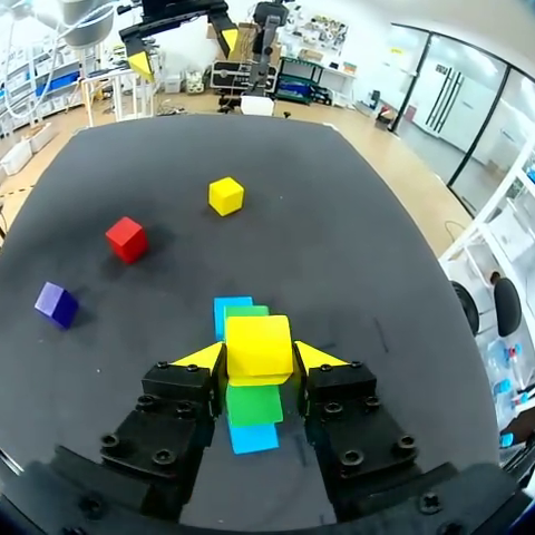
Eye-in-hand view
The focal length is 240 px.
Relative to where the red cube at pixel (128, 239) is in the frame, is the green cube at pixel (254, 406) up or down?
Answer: down
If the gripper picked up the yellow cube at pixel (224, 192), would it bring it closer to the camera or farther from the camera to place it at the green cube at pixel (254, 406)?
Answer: closer
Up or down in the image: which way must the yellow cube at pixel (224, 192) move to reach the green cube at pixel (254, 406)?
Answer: down
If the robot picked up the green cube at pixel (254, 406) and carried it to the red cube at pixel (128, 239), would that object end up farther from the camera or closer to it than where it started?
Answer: farther
